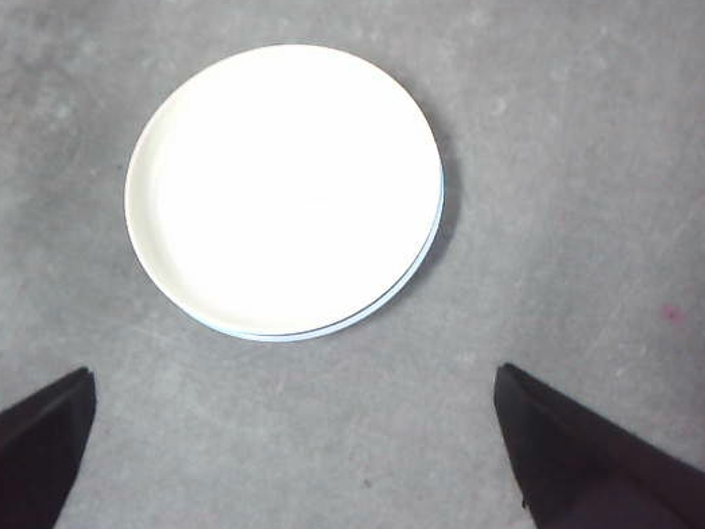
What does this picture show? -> A round white plate or shallow dish sits on a mottled grey surface, with two dark gripper fingers reaching in from the lower corners.
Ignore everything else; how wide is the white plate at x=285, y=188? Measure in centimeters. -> roughly 21.3 cm
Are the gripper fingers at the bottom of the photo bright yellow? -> No, the gripper fingers are dark, close to black.
